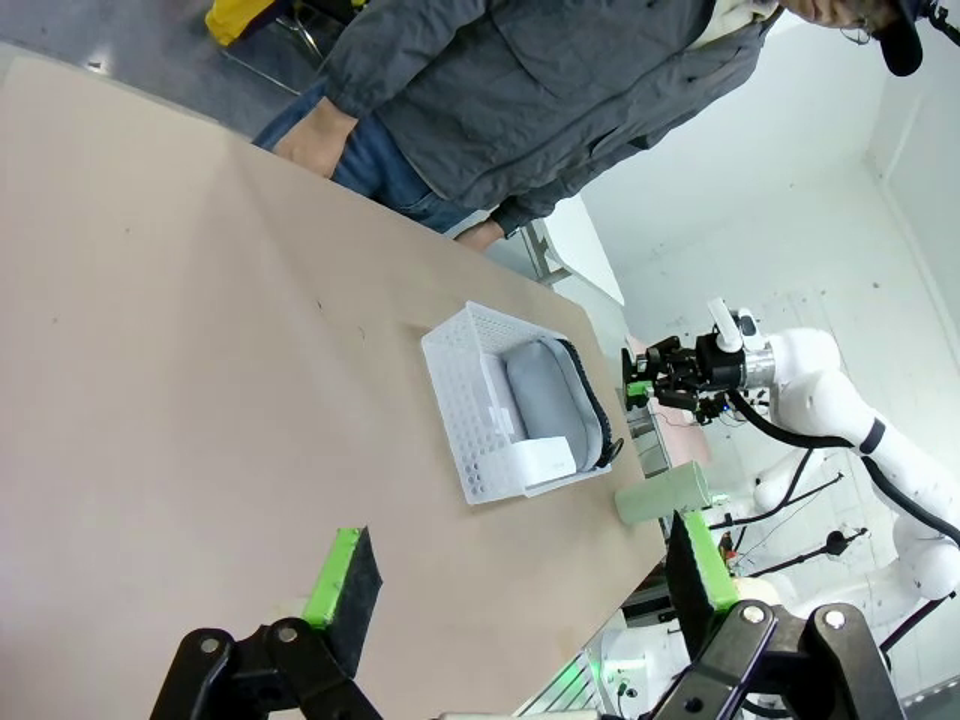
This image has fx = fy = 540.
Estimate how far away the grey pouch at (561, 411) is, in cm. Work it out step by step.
Physical size ≈ 18.8 cm
Opposite edges: (526, 343), (591, 469)
Apparent size = √((591 − 526)² + (469 − 343)²) = 142 px
Distance = focal length × physical size ÷ apparent size = 540 × 18.8 ÷ 142 = 71.5 cm
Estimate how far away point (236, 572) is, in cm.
31.2
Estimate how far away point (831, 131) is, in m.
2.410
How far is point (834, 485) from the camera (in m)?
2.596
